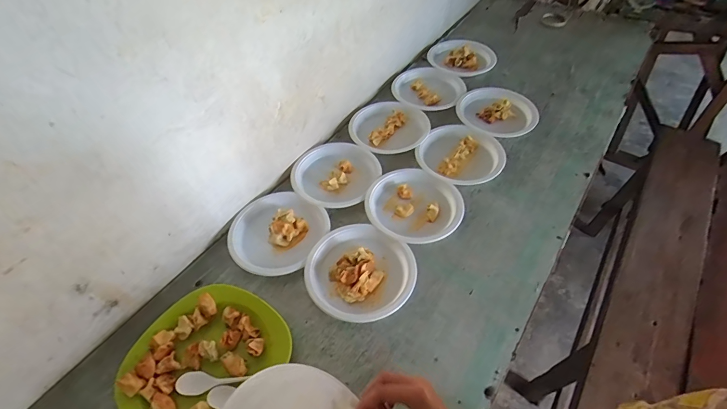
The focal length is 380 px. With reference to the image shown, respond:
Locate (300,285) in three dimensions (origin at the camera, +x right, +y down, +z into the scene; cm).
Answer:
(-12.0, 15.3, 71.8)

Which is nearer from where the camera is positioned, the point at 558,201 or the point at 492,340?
the point at 492,340

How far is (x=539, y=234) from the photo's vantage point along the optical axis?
77.2cm

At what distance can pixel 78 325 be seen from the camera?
61.8cm

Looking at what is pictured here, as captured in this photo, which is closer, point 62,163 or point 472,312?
point 62,163

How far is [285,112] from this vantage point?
81.8 centimetres

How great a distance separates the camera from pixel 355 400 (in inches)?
16.17

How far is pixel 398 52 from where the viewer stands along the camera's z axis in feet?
3.77

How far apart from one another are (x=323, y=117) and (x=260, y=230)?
1.057ft

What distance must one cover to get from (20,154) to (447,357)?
649mm

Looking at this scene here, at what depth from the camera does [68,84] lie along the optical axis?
17.93 inches

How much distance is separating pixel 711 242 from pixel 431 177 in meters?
0.84

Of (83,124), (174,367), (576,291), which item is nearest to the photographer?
(83,124)

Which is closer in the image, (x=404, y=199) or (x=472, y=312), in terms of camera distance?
(x=472, y=312)

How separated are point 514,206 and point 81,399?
2.845ft

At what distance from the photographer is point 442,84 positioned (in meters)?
1.16

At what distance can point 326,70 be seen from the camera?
0.87m

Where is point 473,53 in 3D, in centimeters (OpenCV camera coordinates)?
(35.4, -48.3, 121.6)

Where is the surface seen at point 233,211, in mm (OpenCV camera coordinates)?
(-275, 16, 805)

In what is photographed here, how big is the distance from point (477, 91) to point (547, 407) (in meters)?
1.05

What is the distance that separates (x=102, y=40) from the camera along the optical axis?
0.46 metres

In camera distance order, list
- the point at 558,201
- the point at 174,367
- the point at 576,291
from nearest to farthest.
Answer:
the point at 174,367 < the point at 558,201 < the point at 576,291

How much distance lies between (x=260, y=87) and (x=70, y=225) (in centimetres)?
38.2
